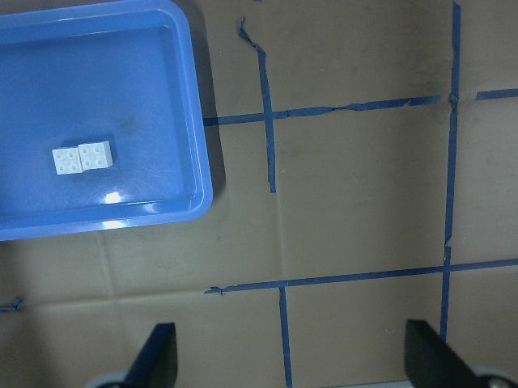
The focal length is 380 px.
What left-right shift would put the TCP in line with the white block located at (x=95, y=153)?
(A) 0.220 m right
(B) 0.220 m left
B

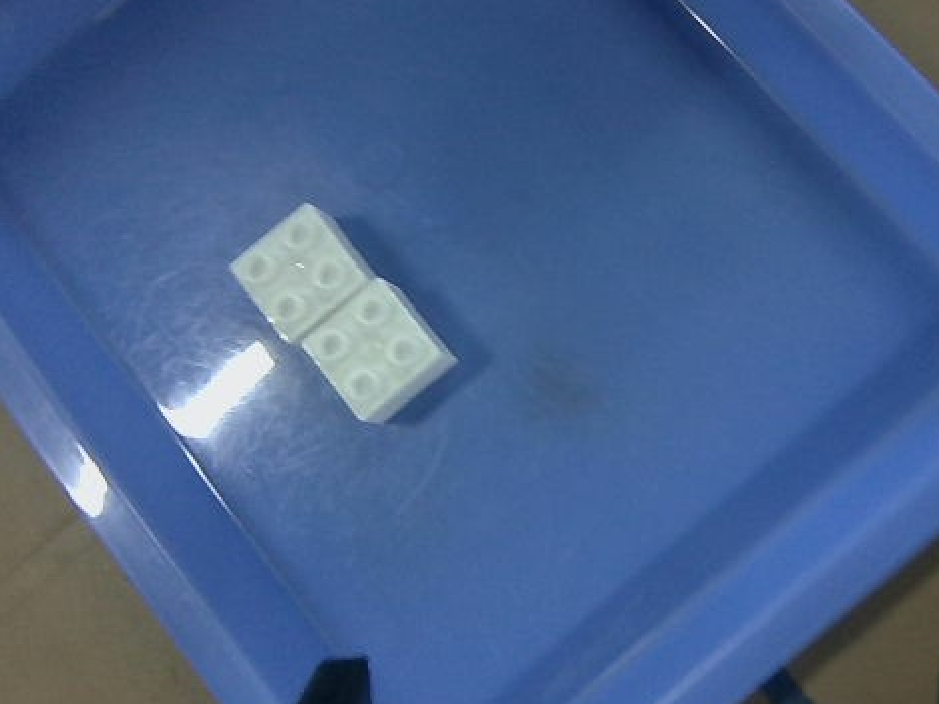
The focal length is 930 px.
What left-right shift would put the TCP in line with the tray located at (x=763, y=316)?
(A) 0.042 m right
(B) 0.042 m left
A

